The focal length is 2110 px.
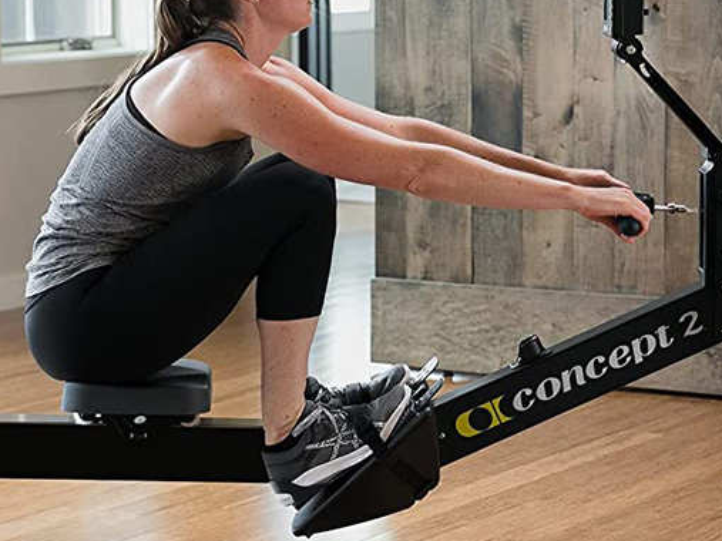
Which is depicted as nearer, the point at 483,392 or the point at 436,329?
the point at 483,392

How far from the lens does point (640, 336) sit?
127 inches

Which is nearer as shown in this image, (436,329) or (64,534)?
(64,534)

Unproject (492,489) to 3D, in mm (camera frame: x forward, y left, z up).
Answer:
(3969, -245, -409)

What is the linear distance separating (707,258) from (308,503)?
0.71 metres

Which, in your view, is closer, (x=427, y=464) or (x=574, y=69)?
(x=427, y=464)

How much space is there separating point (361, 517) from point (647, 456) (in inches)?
49.5

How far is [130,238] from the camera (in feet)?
10.4

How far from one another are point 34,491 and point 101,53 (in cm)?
268

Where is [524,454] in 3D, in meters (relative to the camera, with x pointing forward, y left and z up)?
(4.25, -0.33, -0.37)

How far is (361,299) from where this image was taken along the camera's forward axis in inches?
251

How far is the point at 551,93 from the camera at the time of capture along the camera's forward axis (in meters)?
4.91

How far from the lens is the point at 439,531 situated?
367cm

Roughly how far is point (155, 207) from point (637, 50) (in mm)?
764

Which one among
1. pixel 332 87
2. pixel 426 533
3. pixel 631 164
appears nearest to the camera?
pixel 426 533

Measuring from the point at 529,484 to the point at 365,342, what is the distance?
1.68 m

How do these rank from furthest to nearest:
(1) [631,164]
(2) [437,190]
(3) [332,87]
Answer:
1. (3) [332,87]
2. (1) [631,164]
3. (2) [437,190]

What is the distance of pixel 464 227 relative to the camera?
5.06 metres

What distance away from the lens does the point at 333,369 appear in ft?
17.2

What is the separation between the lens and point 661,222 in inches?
190

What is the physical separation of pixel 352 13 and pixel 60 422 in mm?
5798

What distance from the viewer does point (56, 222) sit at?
10.6ft

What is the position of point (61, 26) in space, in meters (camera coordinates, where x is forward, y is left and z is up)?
(6.39, 0.91, 0.74)
